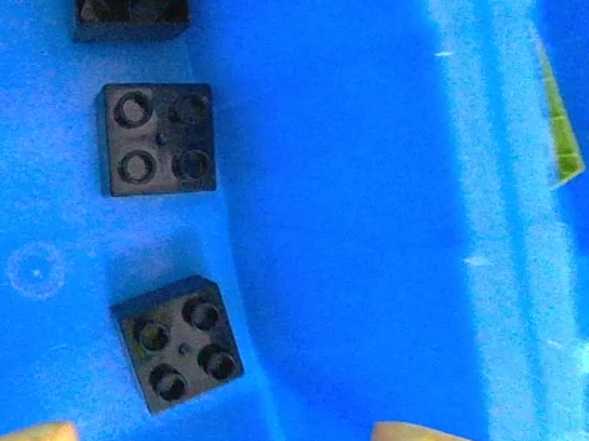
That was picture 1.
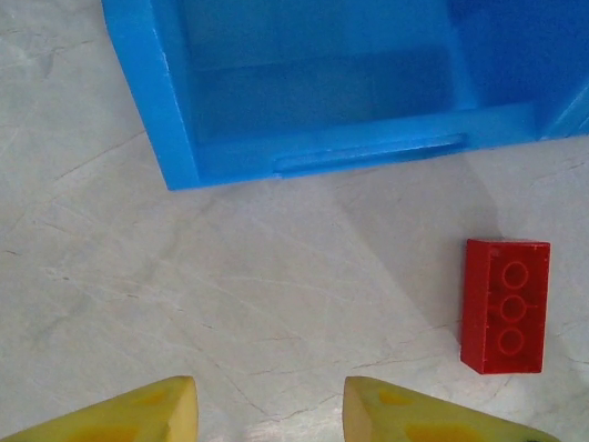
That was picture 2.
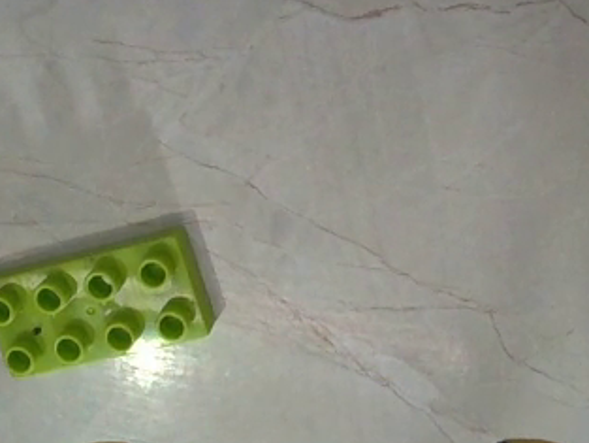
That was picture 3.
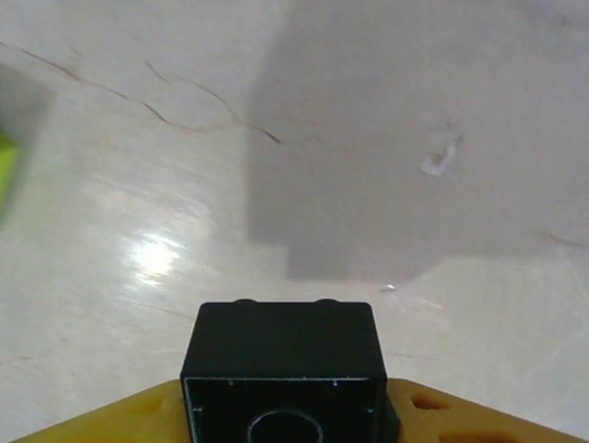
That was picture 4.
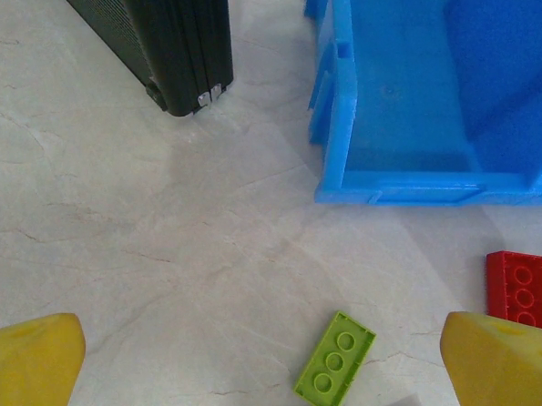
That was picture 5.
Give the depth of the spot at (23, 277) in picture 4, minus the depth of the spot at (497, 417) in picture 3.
-86 millimeters
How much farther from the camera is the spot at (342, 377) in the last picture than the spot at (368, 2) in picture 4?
146 millimeters
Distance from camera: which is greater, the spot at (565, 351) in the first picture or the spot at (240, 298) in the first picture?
The spot at (240, 298) in the first picture
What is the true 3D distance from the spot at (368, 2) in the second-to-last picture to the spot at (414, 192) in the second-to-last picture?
44 millimeters
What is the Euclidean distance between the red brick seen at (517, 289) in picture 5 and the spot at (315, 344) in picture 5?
151 millimeters
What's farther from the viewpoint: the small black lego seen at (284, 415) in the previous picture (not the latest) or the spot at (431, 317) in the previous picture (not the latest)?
The spot at (431, 317) in the previous picture (not the latest)
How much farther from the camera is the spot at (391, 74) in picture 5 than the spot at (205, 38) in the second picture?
128 millimeters
